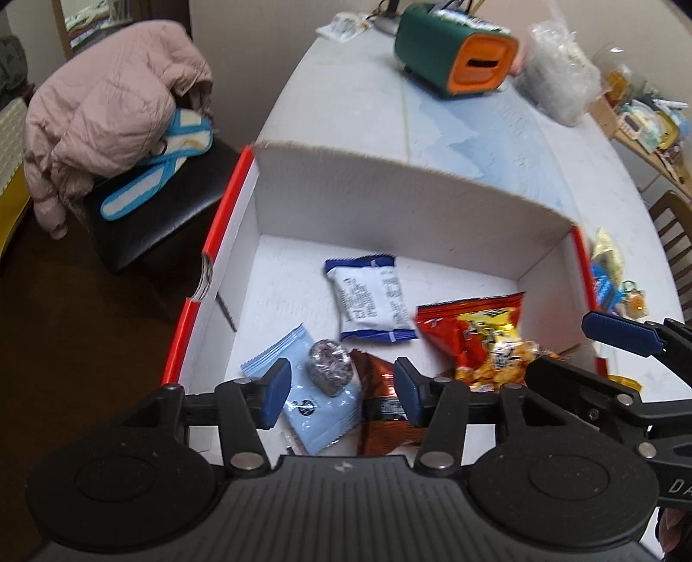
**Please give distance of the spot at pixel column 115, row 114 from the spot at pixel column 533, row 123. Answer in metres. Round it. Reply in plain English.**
The vector from the spot at pixel column 115, row 114 to the spot at pixel column 533, row 123 has a length of 0.88 metres.

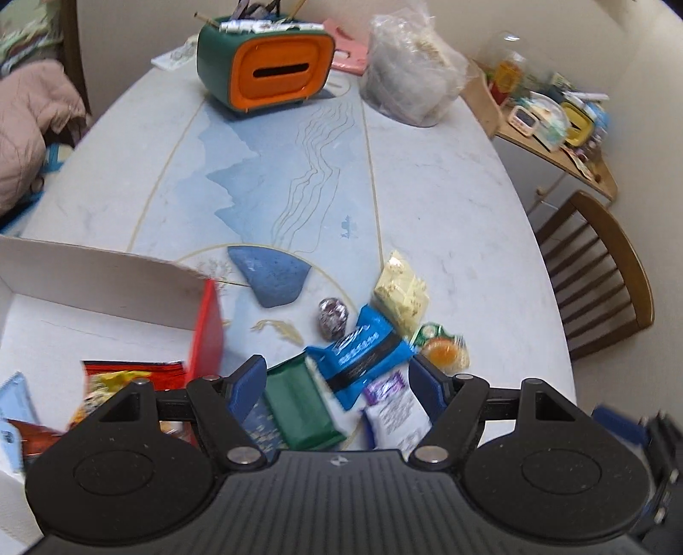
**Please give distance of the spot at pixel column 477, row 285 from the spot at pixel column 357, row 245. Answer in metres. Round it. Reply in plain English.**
The vector from the spot at pixel column 477, row 285 to the spot at pixel column 357, row 245 has a length of 0.17 metres.

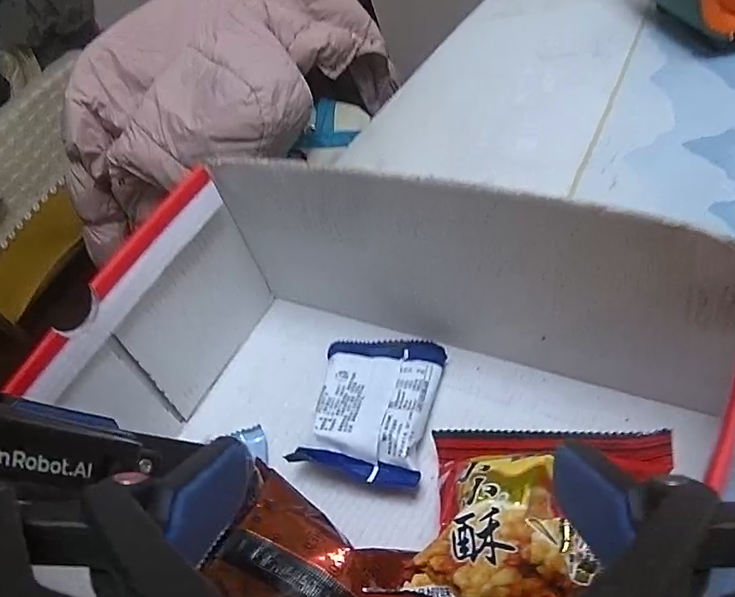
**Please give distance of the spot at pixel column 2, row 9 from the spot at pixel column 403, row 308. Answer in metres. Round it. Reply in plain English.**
The vector from the spot at pixel column 2, row 9 to the spot at pixel column 403, row 308 has a length of 1.79 metres.

